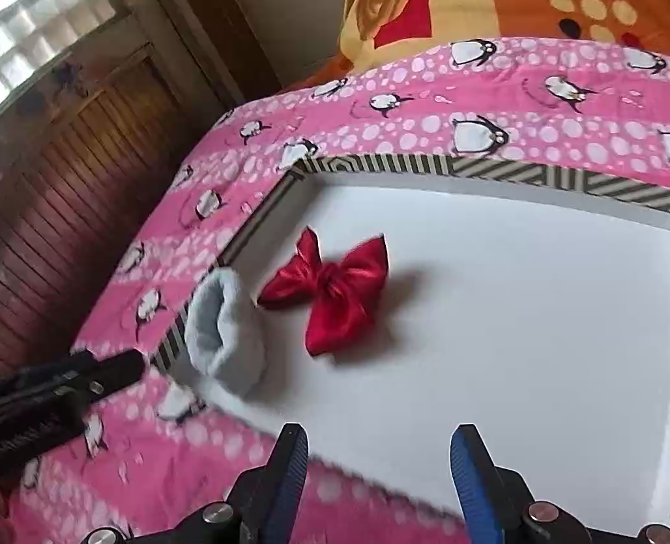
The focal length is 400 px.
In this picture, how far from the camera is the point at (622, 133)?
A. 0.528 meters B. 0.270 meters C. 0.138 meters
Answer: B
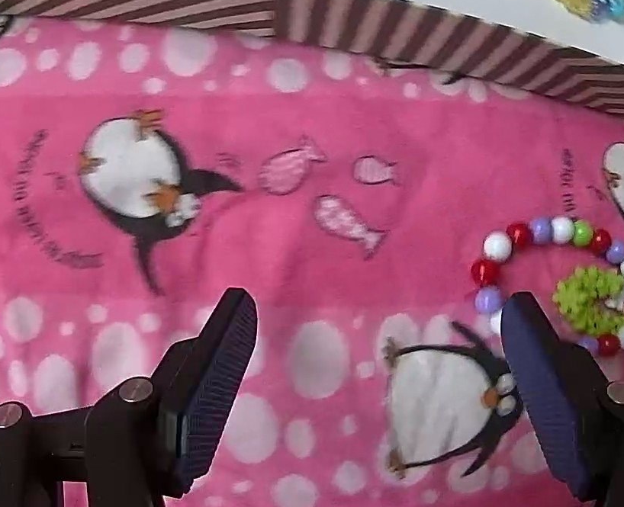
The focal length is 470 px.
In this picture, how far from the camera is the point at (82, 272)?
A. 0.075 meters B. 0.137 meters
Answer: B
